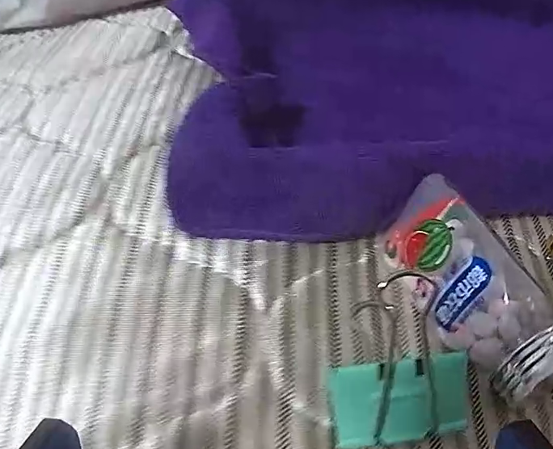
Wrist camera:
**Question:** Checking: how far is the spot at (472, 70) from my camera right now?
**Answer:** The depth is 283 mm.

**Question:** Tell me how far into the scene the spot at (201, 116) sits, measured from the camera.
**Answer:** 186 mm or so.

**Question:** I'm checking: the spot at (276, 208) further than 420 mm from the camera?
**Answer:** Nope

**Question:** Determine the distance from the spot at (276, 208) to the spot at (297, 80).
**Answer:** About 113 mm apart.

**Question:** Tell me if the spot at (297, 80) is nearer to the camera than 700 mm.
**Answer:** Yep

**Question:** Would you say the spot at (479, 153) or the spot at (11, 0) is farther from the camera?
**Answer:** That would be the spot at (11, 0).

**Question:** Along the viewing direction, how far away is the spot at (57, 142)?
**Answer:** 248 mm or so.

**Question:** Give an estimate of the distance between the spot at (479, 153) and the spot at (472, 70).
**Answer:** ~135 mm

